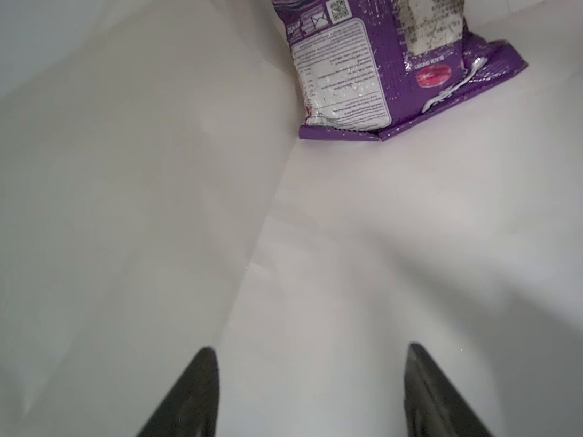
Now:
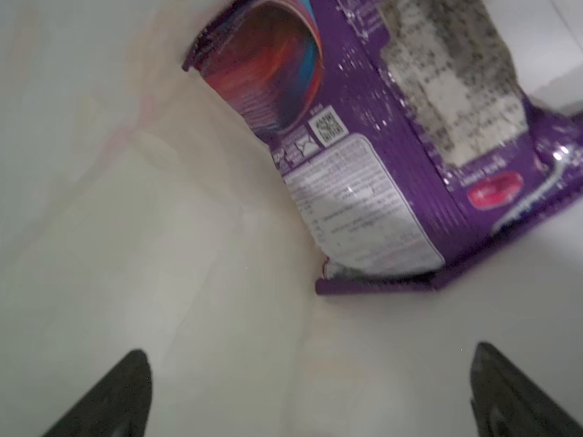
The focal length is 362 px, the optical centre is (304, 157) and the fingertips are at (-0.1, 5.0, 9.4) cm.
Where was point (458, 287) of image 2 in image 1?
[396, 141]
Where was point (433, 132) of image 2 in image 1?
[406, 28]
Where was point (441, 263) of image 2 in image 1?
[388, 122]
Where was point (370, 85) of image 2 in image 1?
out of view
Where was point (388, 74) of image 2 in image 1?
out of view
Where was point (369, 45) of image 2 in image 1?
out of view
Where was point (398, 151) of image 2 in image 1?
[381, 36]
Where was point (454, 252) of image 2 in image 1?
[398, 116]
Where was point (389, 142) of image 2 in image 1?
[377, 28]
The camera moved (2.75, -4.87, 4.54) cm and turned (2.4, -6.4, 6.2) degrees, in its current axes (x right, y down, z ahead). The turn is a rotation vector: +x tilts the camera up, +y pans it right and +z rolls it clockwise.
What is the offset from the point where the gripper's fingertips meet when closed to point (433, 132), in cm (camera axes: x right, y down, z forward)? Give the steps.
In image 1: (406, 28)
Lens distortion: small, but non-square pixels can throw off triangulation
Depth by eye ≈ 16.2 cm
Right of the camera = (x − centre x) × depth ÷ focal length = (433 − 304) × 16.2 ÷ 362 = 5.8 cm
Down from the camera = (y − centre y) × depth ÷ focal length = (132 − 157) × 16.2 ÷ 362 = -1.1 cm
From the fingertips = (right, down, depth) − fingertips = (5.8, -1.1, 16.2) − (-0.1, 5.0, 9.4) = (5.9, -6.1, 6.8) cm
Would closing now pinch that exact spot? no
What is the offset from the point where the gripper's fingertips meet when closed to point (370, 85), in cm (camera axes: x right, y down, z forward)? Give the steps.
In image 1: out of view, so can't triangulate
Depth by eye ≈ 16.5 cm
Right of the camera ≈ 3.0 cm
Down from the camera ≈ -3.1 cm
From the fingertips = (right, down, depth) − fingertips = (3.0, -3.1, 16.5) − (-0.1, 5.0, 9.4) = (3.1, -8.1, 7.1) cm
Would closing now pinch that exact spot? no
